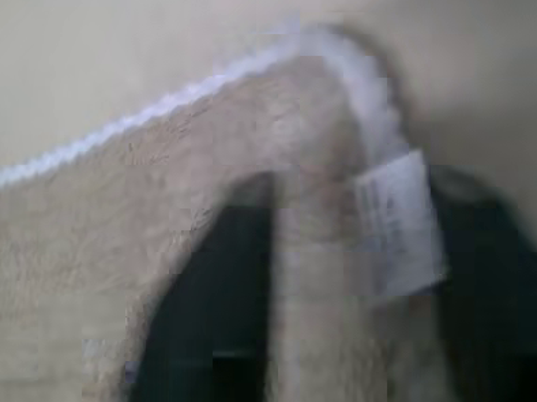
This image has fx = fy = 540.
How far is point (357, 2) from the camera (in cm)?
14.5
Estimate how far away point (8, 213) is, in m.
0.20
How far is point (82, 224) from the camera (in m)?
0.17
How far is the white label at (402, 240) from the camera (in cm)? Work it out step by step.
Actual span ≈ 2.6 cm
Opposite edges: (386, 162), (413, 293)
Span in the image = √((413 − 386)² + (293 − 162)²) = 134 px
Distance = focal length × actual span / span in the image = 540 × 2.6 / 134 = 10.5 cm
